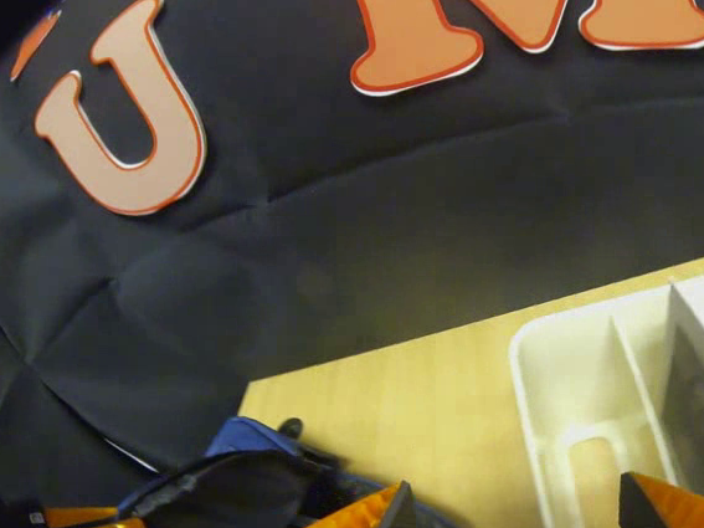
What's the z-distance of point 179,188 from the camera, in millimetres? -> About 439 millimetres
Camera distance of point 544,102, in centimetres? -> About 31.7 centimetres
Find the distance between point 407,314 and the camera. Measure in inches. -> About 21.8 inches
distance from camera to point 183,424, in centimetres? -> About 59.9 centimetres
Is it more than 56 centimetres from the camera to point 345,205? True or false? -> False
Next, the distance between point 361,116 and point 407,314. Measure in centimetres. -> About 31.9 centimetres
